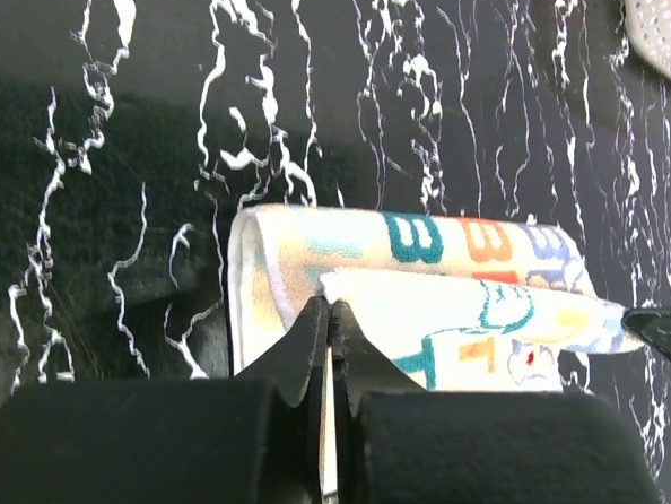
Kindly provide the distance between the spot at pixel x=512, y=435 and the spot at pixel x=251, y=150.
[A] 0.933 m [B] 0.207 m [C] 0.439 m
B

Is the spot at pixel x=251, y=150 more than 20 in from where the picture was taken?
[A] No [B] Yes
A

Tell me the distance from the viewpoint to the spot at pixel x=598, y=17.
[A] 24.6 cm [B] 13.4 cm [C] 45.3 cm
C

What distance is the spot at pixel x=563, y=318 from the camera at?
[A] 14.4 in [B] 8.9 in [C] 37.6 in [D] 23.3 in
B

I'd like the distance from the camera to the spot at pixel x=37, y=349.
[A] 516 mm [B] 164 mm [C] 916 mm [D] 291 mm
B

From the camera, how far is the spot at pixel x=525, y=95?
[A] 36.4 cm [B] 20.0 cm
A

